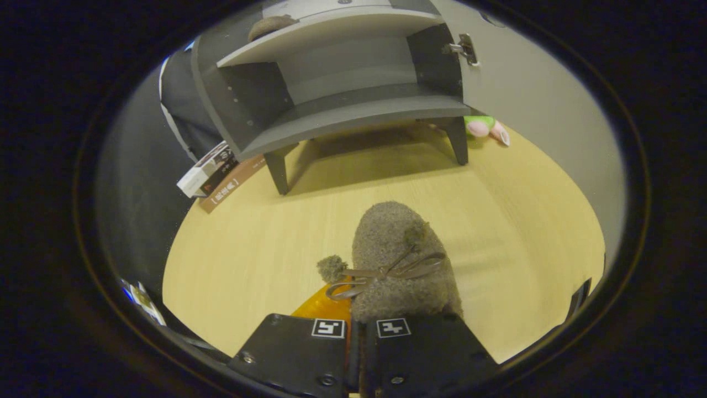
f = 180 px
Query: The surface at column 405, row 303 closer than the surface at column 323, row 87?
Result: Yes
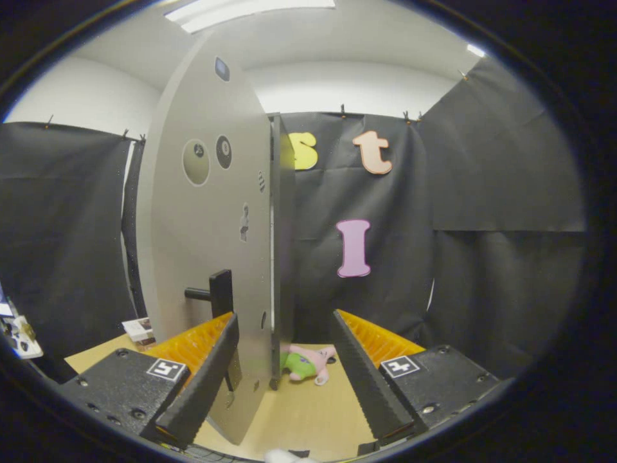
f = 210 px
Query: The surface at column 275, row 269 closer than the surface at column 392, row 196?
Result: Yes
